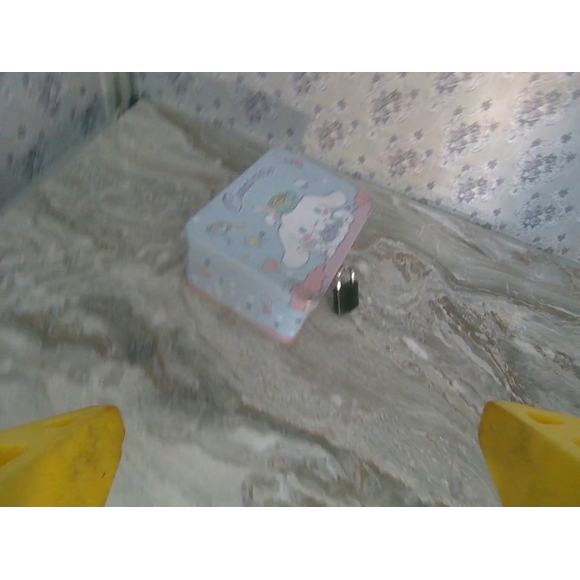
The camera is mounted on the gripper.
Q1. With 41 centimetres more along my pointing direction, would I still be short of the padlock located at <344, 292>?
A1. No

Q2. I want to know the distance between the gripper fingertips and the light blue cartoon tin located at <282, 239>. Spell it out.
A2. Twenty-four centimetres

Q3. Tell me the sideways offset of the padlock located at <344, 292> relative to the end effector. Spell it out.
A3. Right by five centimetres

